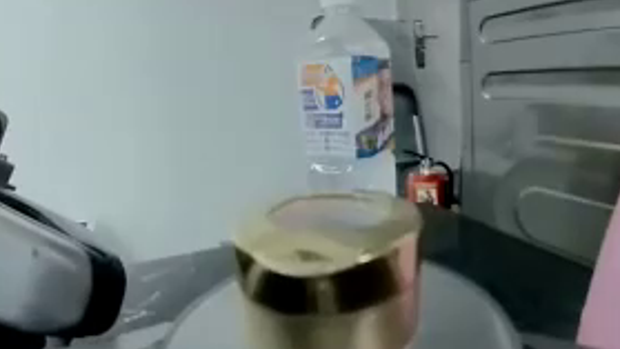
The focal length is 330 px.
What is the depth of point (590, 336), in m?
0.113
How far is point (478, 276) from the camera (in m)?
0.202
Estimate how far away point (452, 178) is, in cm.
104.1
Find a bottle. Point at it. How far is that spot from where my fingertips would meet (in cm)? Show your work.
Where the fingertips would meet: pixel (324, 320), depth ≈ 10.7 cm
Bottle: pixel (345, 70), depth ≈ 23.0 cm
Ahead = object depth - fingertip depth = 23.0 - 10.7 = 12.3 cm
Right of the fingertips ≈ 0.7 cm
Down from the fingertips ≈ -11.8 cm
Distance = sqrt(ahead^2 + right^2 + down^2) = sqrt(12.3^2 + 0.7^2 + (-11.8)^2) = 17.1 cm
